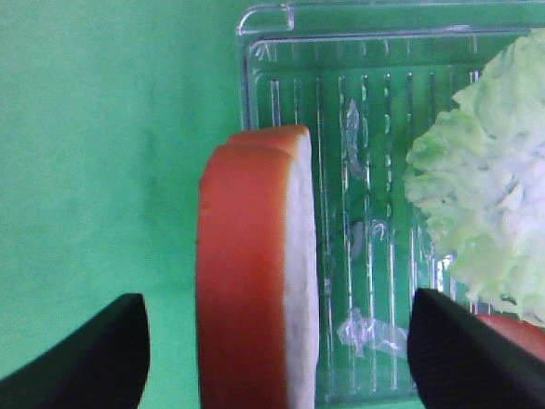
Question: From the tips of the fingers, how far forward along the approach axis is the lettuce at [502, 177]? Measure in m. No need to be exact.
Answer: 0.08 m

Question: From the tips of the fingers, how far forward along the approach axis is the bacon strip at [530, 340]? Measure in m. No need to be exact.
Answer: 0.07 m

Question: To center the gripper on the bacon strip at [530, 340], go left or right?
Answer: right

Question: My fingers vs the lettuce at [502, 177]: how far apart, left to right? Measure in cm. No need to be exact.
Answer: 9 cm right

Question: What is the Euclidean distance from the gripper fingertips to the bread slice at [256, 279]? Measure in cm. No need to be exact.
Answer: 3 cm

